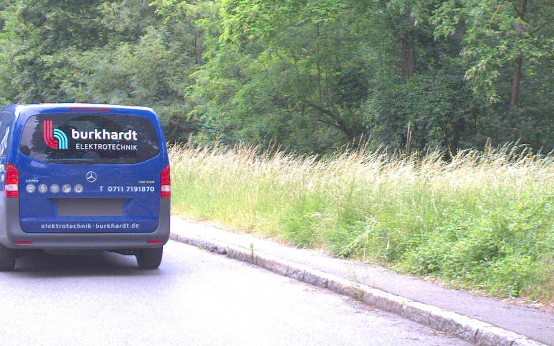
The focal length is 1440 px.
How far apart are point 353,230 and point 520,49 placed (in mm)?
15268

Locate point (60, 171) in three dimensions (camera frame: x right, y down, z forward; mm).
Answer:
(-2221, -20, 14948)

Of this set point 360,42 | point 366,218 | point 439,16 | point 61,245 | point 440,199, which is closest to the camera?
point 61,245

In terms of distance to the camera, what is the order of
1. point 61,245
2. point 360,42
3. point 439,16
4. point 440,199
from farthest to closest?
point 360,42
point 439,16
point 440,199
point 61,245

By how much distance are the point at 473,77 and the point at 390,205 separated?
1263 cm

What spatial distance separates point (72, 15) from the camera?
46.7 m

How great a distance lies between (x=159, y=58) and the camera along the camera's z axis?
139 ft

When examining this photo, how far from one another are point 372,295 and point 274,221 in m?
8.25

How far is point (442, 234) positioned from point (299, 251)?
2.92 m

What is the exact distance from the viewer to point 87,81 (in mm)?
45598

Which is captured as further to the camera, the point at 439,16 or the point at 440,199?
the point at 439,16

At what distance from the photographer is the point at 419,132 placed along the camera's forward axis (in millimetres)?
31145

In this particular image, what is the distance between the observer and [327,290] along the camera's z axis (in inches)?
583

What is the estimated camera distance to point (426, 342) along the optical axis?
1111 centimetres

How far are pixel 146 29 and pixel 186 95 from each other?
2.80m

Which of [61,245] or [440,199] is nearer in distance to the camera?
[61,245]

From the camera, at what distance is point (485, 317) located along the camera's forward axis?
11.6 meters

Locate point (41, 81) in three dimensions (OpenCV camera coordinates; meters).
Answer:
(-7.88, -3.07, 48.69)

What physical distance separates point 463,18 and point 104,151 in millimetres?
19977

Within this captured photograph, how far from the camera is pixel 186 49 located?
4318cm

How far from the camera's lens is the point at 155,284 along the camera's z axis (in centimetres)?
1525

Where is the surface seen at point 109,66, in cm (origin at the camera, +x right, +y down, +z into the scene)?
(-509, -321, 4406)

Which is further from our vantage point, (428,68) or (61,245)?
(428,68)
